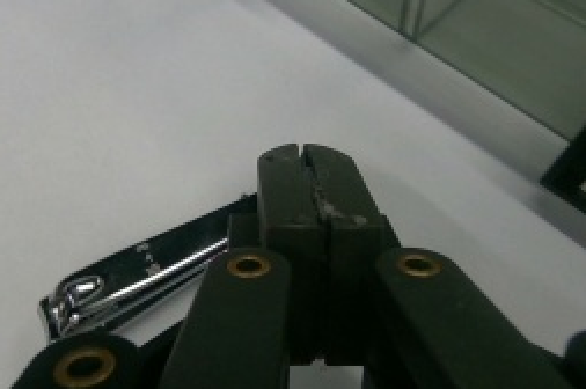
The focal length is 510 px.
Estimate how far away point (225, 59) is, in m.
0.13
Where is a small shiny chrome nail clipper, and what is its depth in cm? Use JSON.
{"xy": [137, 269], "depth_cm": 10.5}
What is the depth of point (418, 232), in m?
0.11
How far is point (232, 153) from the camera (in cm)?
11.9
